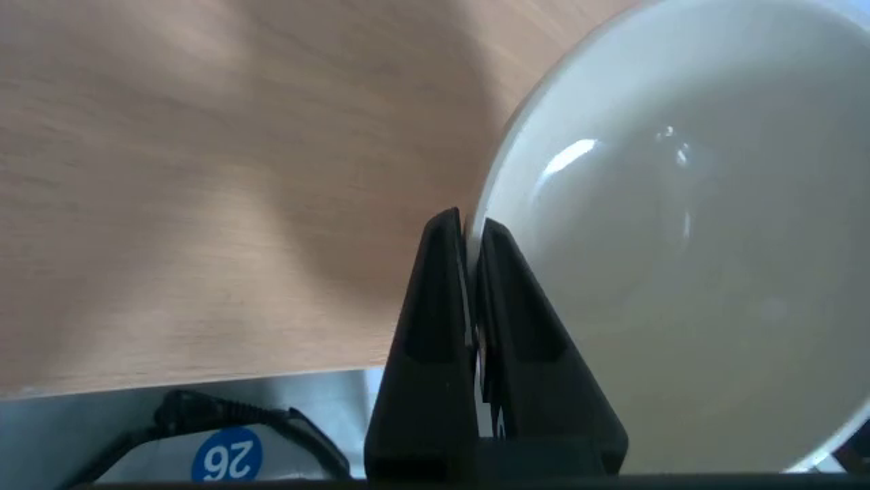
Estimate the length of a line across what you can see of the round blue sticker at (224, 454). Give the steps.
True span ~ 8.2 cm
Edge pixels: (196, 454), (261, 454)
Span in pixels = 261 - 196 = 65 px
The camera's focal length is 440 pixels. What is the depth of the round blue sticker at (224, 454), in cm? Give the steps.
Depth = focal length * true span / span in pixels = 440 * 8.2 / 65 = 55.5 cm
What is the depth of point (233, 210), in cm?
11.8
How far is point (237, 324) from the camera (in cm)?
11.7
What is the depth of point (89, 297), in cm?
9.6
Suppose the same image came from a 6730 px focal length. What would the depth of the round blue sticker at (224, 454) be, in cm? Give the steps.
Depth = focal length * true span / span in pixels = 6730 * 8.2 / 65 = 849.0 cm
